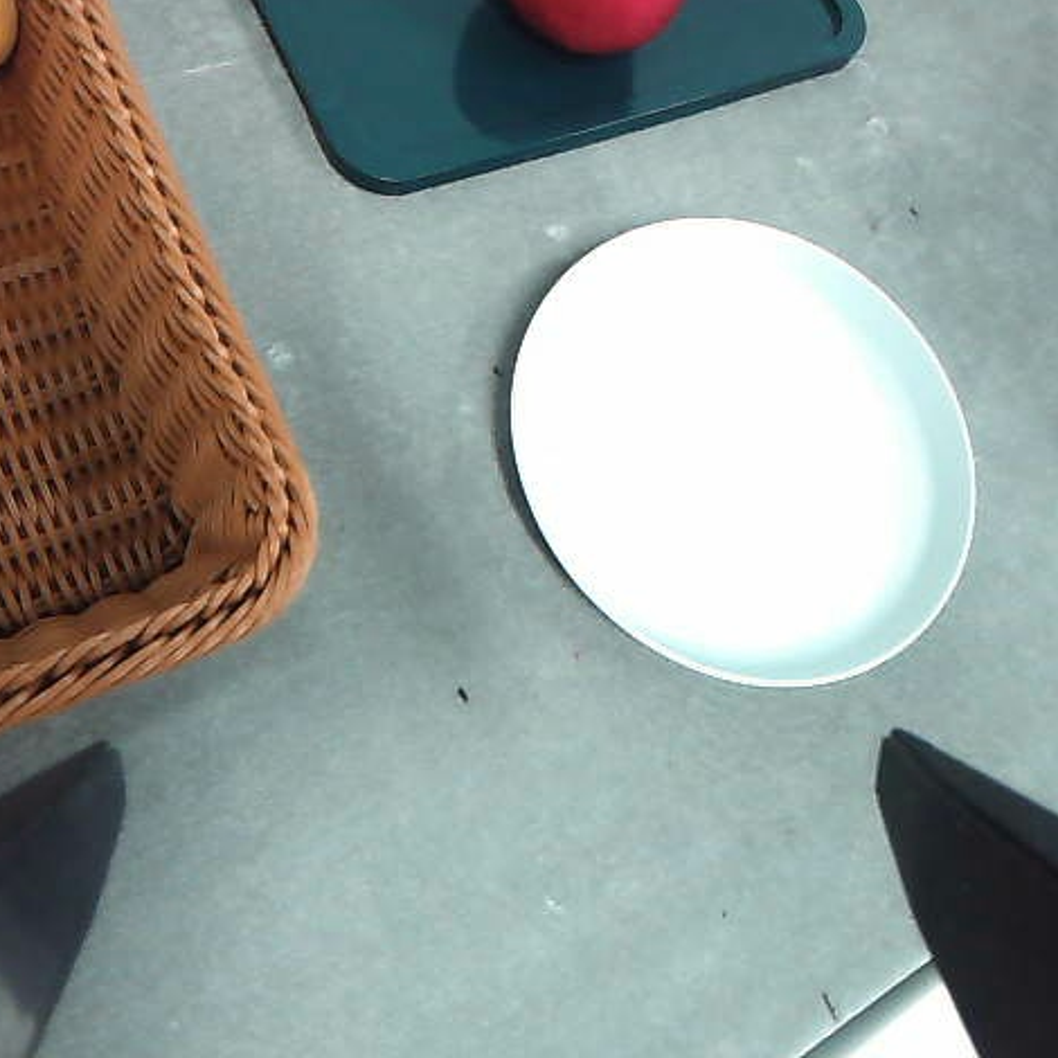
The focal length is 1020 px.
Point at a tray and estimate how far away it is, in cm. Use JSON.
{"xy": [424, 79], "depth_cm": 41.5}
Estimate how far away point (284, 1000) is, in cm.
30.3
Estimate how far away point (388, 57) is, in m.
0.414
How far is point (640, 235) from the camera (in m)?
0.401
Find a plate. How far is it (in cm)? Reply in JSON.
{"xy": [741, 451], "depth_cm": 39.5}
